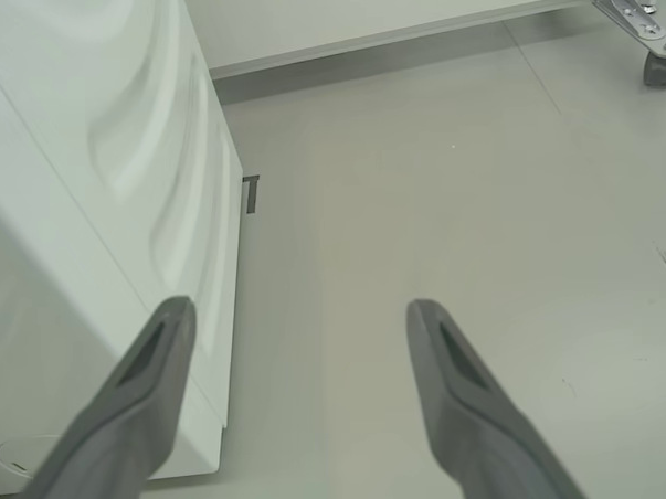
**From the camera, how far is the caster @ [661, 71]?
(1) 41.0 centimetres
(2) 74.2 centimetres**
2

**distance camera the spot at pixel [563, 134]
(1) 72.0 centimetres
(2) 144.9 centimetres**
1

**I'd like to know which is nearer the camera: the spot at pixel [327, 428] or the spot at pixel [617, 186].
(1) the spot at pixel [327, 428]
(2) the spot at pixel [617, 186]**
1

